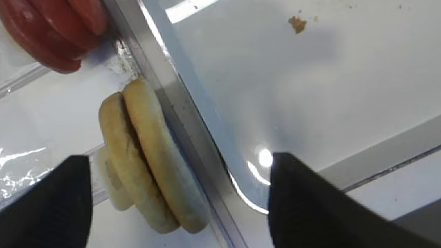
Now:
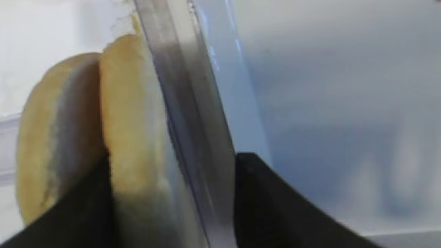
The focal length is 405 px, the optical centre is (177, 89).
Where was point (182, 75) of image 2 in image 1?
[170, 108]
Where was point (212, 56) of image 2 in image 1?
[187, 90]
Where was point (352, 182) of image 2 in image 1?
[288, 147]
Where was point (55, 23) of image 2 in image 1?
[80, 96]
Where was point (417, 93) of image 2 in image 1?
[304, 83]
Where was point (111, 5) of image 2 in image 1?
[116, 76]
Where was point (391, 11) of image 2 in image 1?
[277, 42]
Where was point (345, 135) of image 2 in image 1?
[275, 118]
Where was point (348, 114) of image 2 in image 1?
[273, 105]
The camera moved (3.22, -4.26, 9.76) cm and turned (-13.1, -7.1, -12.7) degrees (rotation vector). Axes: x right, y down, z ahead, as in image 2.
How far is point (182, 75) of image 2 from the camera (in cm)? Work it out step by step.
Match in image 1: (170, 108)
Lens distortion: small
Corrected for the turn = (170, 108) rotated by (13.1, 7.1, 12.7) degrees = (227, 19)
Disparity in y = 19 − 75 = -56 px
Pixels from centre = 19 − 89 = -70 px
Depth = (focal length × move down − pixels from centre × move ahead) ÷ disparity = (405 × (-4.26) − (-70) × 9.76) ÷ (-56) = (-1725.3 − (-683.2)) ÷ (-56) = -1042.1 ÷ (-56) = 18.6 cm
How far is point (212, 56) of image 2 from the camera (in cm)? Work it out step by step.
Match in image 1: (187, 90)
Lens distortion: small
Corrected for the turn = (187, 90) rotated by (13.1, 7.1, 12.7) degrees = (248, 4)
Disparity in y = 4 − 56 = -52 px
Pixels from centre = 4 − 89 = -85 px
Depth = (focal length × move down − pixels from centre × move ahead) ÷ disparity = (405 × (-4.26) − (-85) × 9.76) ÷ (-52) = (-1725.3 − (-829.6)) ÷ (-52) = -895.7 ÷ (-52) = 17.2 cm
